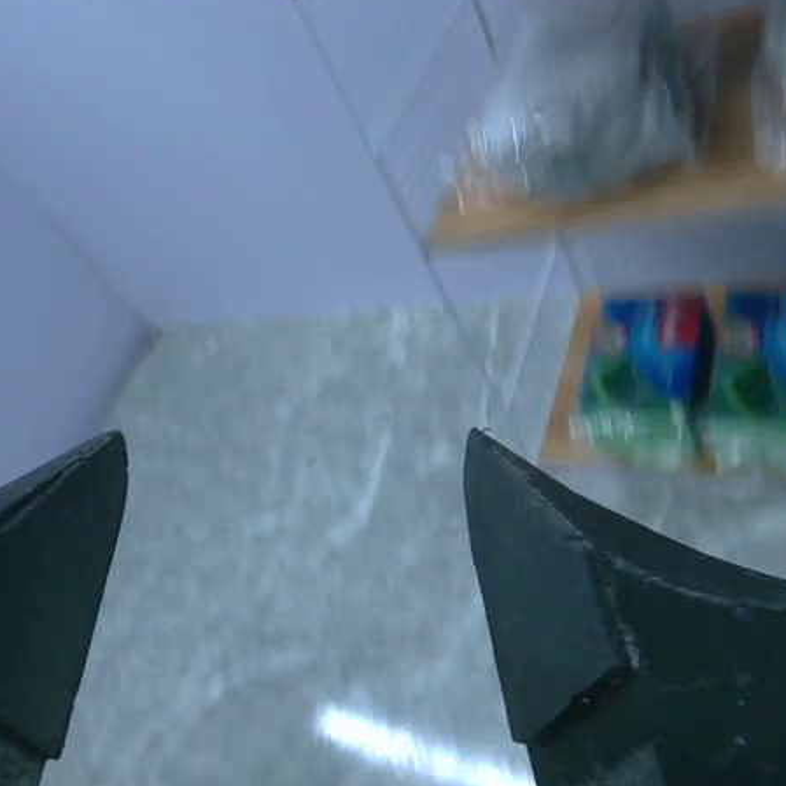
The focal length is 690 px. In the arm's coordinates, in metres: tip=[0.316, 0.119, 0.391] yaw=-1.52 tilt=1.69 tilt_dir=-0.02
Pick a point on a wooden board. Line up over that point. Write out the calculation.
Wooden board: pixel (729, 184)
Where the gripper would land: below the image
Gap right in the image ≈ 0.149 m
Gap up in the image ≈ 0.188 m
Image right, in the arm's axes = (cos(yaw), sin(yaw)) = (cos(-1.52), sin(-1.52)) = (0.051, -0.999)
Image up, in the arm's axes = (-sin(yaw), cos(yaw)) = (0.999, 0.051)
Move = gap right · image right + gap up · image up = 0.149 · (0.051, -0.999) + 0.188 · (0.999, 0.051) = (0.195, -0.139) m
Goal = tip + move = (0.316, 0.119) + (0.195, -0.139) = (0.511, -0.020) m
Distance to move = √(0.195² + (-0.139)²) = 0.239 m
Lined up before moving (within 0.02 m)? 0.239 ≥ 0.02, so no
